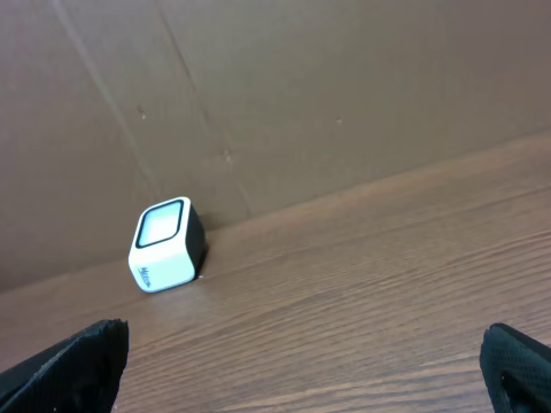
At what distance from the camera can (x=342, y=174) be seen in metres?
0.61

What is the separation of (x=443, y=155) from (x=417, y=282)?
0.30 metres

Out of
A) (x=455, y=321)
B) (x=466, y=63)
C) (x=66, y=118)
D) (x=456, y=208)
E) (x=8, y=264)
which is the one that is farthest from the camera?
(x=8, y=264)

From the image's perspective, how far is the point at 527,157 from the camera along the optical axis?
1.616 ft

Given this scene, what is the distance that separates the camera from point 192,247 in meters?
0.54

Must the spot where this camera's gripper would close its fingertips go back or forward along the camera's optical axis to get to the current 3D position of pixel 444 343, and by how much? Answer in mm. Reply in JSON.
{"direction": "forward", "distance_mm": 195}

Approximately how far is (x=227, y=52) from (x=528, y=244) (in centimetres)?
46.2

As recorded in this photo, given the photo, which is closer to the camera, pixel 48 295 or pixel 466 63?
pixel 466 63

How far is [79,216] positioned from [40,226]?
0.09 m

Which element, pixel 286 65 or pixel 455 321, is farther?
pixel 286 65

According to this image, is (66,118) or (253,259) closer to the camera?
(253,259)

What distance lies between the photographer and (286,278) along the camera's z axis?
18.01 inches

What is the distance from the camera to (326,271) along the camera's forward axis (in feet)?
1.44

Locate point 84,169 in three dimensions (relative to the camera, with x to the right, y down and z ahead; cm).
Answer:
(-32.4, -6.4, 66.0)

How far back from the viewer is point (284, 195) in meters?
0.64

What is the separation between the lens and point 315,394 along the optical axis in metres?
0.30

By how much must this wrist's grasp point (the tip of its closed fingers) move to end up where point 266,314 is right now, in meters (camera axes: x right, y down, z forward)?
(-0.016, 0.084, 0.314)

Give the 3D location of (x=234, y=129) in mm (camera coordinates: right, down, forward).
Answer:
(-63, -123, 600)

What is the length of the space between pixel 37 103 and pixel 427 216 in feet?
2.03

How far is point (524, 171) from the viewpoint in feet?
1.53

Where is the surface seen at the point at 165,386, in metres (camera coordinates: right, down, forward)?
(-0.106, 0.176, 0.372)

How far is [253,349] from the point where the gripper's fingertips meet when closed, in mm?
296

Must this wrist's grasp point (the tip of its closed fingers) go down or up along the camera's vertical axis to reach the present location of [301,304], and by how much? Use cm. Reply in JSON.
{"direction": "down", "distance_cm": 7.2}

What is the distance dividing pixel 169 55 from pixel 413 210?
0.42m

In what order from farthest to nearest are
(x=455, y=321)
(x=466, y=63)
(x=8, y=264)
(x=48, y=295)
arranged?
(x=8, y=264), (x=48, y=295), (x=466, y=63), (x=455, y=321)

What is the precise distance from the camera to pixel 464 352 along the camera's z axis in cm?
27.6

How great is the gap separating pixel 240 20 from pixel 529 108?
453 millimetres
